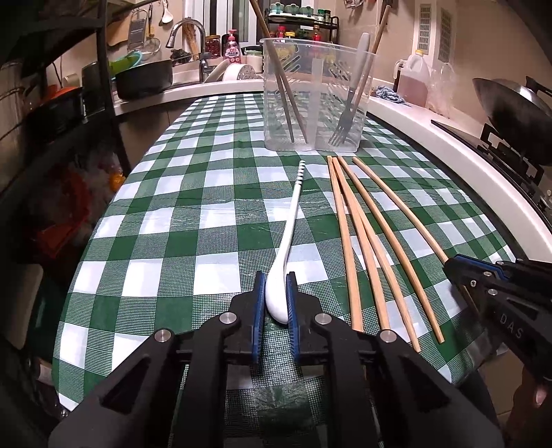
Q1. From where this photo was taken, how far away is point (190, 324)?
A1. About 10.8cm.

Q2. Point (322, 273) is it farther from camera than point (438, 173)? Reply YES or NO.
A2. NO

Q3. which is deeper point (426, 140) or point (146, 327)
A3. It would be point (426, 140).

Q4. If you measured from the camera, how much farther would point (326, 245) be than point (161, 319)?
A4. Roughly 4.9cm farther from the camera.

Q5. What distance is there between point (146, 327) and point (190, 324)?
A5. Best guess: 3.1cm.

